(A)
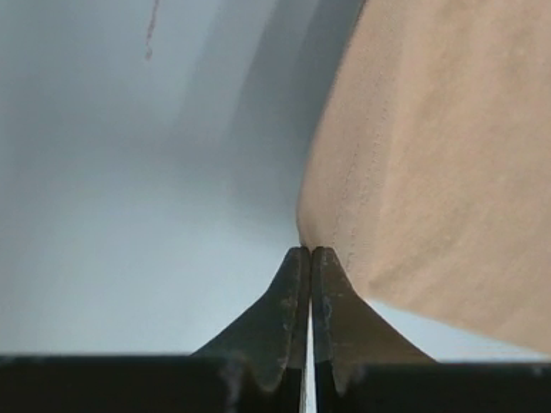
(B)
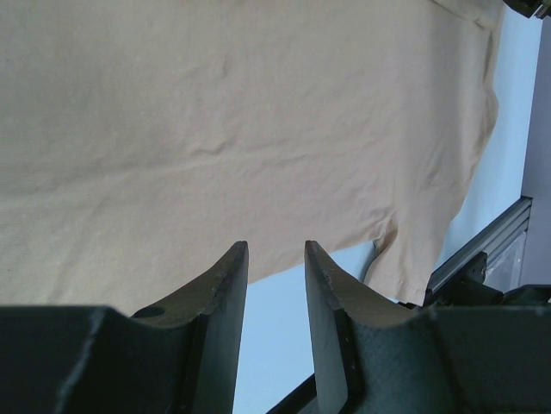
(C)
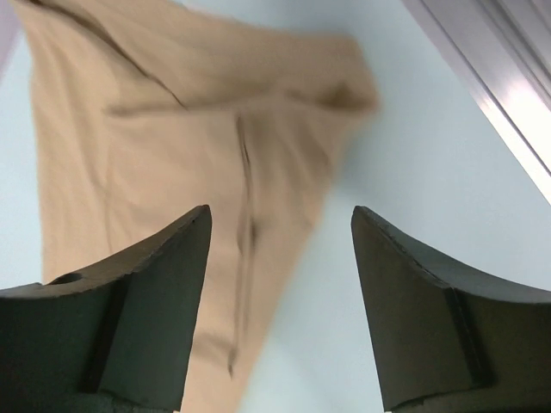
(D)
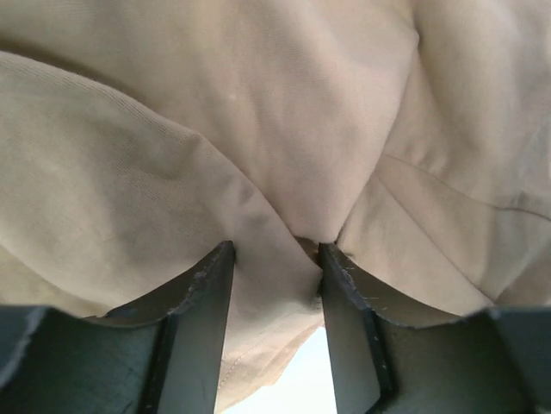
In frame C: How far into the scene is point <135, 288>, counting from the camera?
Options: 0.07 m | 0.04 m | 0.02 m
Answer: 0.07 m
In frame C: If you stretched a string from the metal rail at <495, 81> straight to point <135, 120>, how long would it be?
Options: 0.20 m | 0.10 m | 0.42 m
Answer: 0.20 m
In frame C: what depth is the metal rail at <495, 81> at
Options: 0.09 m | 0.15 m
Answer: 0.15 m
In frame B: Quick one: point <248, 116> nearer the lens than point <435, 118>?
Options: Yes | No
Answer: Yes
